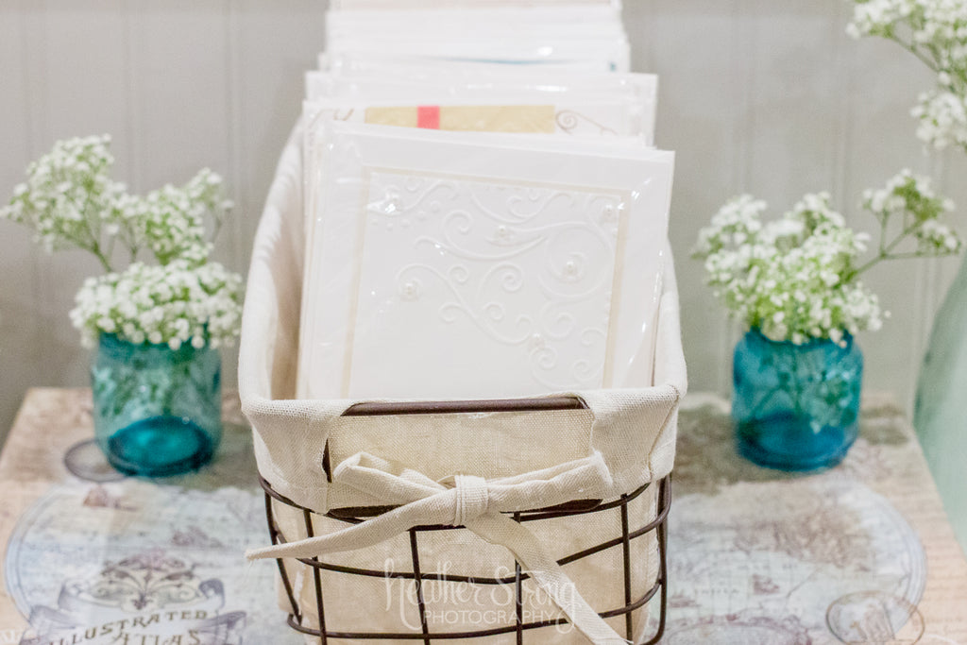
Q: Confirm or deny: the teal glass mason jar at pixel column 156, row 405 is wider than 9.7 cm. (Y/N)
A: N
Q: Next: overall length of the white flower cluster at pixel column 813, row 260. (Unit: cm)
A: I'd say 12.4 cm.
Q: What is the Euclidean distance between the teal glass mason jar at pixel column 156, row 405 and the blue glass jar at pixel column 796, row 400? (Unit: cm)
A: Best guess: 33.3 cm.
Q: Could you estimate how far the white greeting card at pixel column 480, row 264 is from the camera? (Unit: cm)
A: Estimated at 68.2 cm.
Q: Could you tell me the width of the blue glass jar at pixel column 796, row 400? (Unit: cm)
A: 6.6 cm
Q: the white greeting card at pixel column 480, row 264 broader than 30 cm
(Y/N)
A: N
